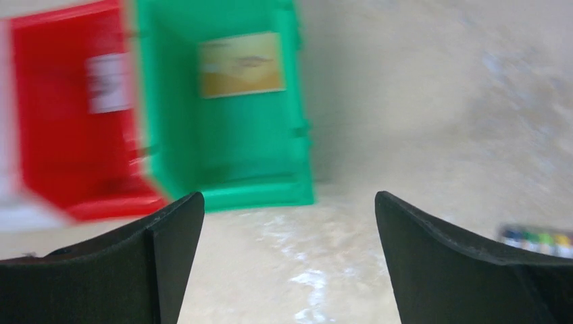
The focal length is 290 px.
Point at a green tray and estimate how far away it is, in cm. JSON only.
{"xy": [236, 148], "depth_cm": 28.9}
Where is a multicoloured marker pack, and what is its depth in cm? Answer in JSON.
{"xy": [537, 237], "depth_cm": 24.2}
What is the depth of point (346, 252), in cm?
27.3
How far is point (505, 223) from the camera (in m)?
0.249
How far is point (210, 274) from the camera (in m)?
0.296
